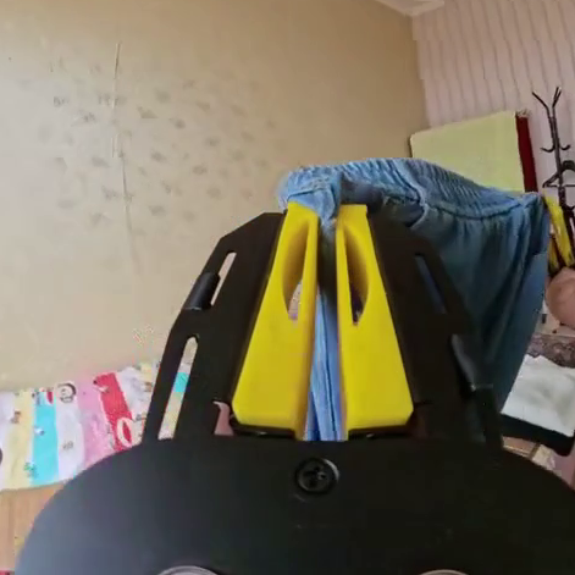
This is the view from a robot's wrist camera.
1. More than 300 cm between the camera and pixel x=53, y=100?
no
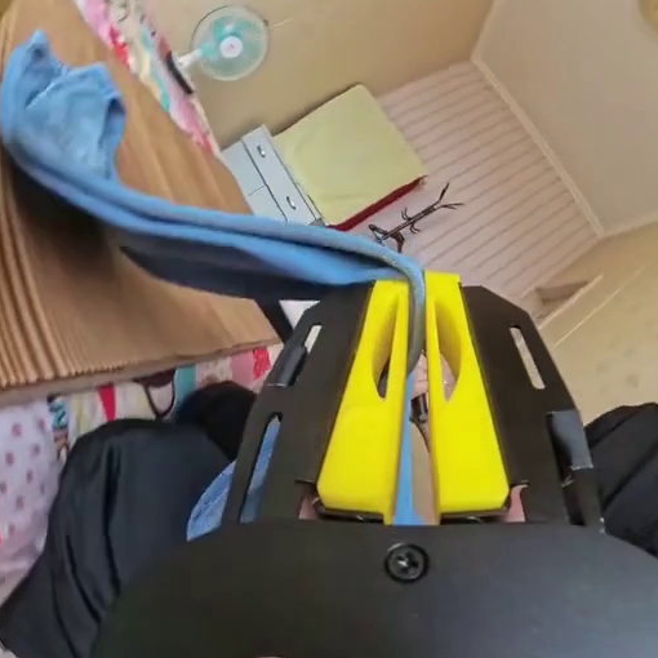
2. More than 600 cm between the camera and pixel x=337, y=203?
no
